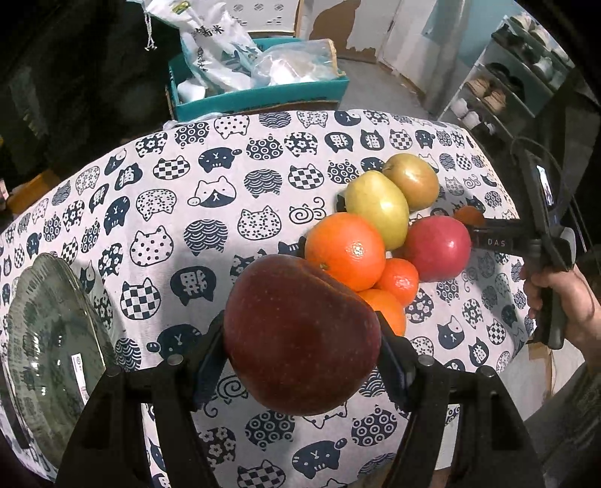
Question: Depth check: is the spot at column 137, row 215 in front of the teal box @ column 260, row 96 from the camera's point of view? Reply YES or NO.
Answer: YES

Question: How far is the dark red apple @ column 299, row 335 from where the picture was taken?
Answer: roughly 71mm

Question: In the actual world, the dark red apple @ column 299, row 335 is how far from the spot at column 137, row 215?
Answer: roughly 195mm

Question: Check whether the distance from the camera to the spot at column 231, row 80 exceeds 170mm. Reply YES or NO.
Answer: YES

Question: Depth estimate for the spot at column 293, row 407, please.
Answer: roughly 72mm

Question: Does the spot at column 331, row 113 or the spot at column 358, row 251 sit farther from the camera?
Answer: the spot at column 331, row 113

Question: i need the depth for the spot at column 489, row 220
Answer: roughly 237mm

